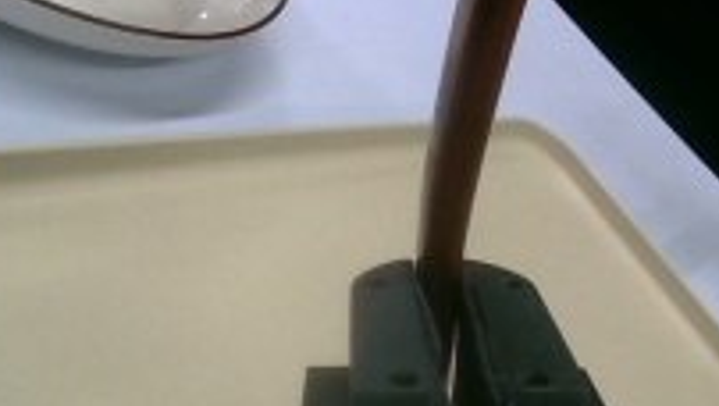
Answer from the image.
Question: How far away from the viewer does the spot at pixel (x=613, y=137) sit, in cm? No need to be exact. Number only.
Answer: 51

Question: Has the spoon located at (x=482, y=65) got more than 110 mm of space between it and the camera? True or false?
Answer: False.

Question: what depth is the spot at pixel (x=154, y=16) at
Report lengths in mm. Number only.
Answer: 296

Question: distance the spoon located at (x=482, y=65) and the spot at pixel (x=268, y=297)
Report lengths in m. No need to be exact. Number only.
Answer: 0.17

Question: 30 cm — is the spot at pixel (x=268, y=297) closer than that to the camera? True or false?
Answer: True.

